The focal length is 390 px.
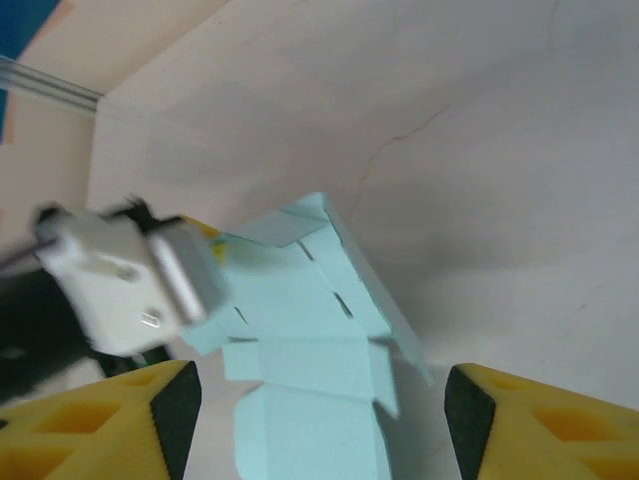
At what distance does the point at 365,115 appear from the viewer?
319 millimetres

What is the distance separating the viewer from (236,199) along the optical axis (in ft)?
1.383

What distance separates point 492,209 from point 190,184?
14.40 inches

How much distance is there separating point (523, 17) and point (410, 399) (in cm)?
25.8

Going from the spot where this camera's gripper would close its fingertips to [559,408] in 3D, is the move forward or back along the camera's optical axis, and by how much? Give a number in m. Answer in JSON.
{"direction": "back", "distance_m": 0.024}

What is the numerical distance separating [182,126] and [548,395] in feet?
1.736

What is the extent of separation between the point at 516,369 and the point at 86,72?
2.602 feet

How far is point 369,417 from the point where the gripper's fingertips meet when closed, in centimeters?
17.6

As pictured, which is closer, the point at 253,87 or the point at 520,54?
the point at 520,54

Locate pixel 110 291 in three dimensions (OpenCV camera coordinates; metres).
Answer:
(-0.087, 0.022, 0.163)

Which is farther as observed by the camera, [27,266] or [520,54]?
[520,54]

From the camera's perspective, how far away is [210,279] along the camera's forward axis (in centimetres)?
17.1

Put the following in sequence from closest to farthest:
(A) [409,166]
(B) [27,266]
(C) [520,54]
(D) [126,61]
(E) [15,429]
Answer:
(E) [15,429] < (B) [27,266] < (C) [520,54] < (A) [409,166] < (D) [126,61]

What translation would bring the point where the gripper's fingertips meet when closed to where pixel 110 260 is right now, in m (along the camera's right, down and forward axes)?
(-0.083, -0.026, 0.060)

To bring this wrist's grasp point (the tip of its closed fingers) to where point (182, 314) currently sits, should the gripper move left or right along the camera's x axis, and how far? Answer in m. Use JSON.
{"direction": "left", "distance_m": 0.057}

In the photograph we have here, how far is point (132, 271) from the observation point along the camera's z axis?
15.7cm

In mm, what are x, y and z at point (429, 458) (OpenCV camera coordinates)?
(73, 142, 252)

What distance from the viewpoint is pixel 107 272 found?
0.159 meters

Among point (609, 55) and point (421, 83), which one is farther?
point (421, 83)

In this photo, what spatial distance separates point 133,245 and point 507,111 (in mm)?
228

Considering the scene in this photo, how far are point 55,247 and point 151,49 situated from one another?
567mm

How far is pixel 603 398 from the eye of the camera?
0.197 meters

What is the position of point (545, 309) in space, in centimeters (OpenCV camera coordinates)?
(12.8, 3.9, 21.9)

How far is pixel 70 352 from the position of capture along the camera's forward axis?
0.192m

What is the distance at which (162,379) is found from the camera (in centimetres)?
7.9

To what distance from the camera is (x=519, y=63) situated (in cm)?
24.3

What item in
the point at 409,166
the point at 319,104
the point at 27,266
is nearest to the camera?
the point at 27,266
